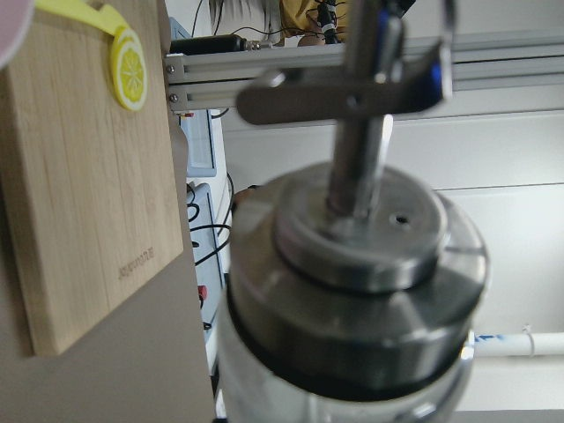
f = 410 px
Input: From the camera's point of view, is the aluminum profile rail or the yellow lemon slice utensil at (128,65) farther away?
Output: The aluminum profile rail
